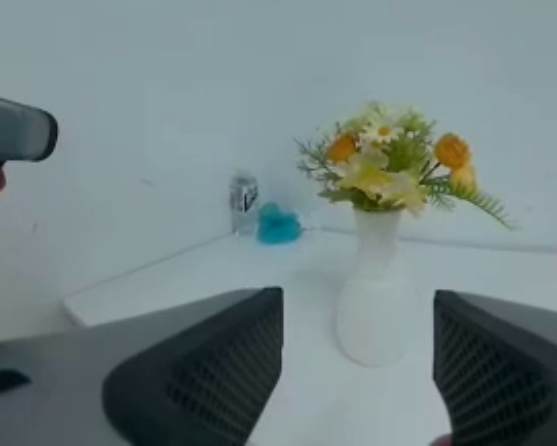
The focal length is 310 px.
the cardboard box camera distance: cardboard box not visible
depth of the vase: 34.8 cm
